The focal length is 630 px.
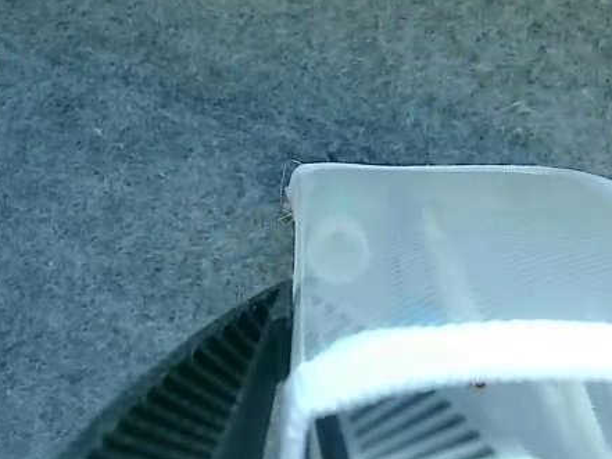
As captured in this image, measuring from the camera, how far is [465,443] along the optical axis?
0.284 ft

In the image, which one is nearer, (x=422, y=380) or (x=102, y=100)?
(x=422, y=380)

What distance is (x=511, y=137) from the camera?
0.951 ft

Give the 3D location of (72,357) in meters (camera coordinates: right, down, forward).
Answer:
(-0.099, 0.054, 0.271)

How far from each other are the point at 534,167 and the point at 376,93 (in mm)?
81

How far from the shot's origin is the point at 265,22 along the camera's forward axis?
30.4 centimetres

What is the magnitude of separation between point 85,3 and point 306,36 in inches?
4.30

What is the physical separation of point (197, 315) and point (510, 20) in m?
0.20

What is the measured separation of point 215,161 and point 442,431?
0.712 ft

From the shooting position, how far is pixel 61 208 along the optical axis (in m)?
0.28

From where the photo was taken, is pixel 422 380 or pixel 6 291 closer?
pixel 422 380

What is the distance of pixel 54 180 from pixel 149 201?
44 millimetres

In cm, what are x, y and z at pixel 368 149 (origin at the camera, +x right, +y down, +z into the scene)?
(2.9, -3.7, 28.9)

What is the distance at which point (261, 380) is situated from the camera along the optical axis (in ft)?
0.37

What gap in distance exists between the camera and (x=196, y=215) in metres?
0.28

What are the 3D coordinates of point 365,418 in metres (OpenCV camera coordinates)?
(0.009, 0.029, 0.096)

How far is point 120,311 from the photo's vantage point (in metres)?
0.28

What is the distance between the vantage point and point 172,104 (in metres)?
0.29

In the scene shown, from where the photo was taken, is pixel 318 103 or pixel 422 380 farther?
pixel 318 103

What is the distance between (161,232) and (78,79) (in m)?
0.09

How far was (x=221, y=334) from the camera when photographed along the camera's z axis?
0.390ft
